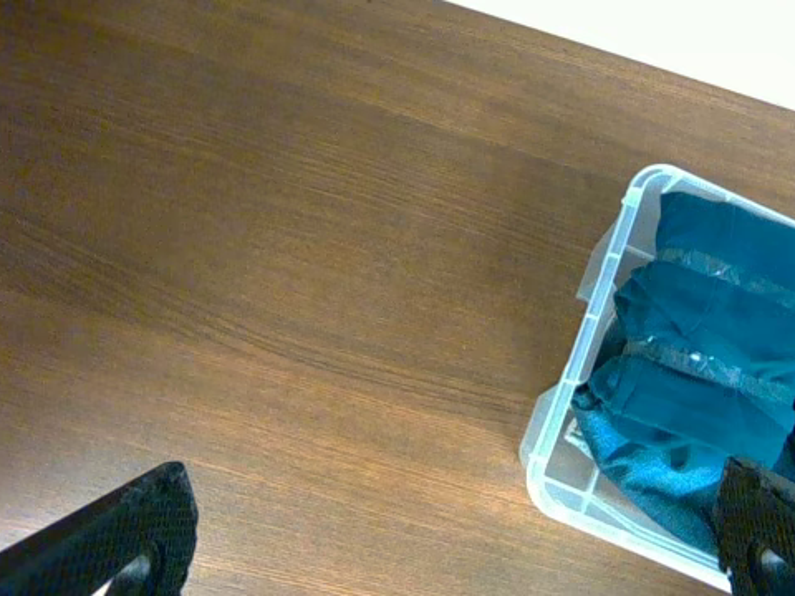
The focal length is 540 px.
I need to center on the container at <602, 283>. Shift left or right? I'm going with right.
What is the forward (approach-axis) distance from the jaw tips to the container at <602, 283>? The container at <602, 283> is 30 cm ahead.
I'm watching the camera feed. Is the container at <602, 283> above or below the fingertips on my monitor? The container at <602, 283> appears above the fingertips in the photo.
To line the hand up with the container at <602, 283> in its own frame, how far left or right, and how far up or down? Go 10 cm right and 9 cm down.
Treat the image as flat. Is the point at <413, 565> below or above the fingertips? In the image, the point at <413, 565> is below the fingertips.
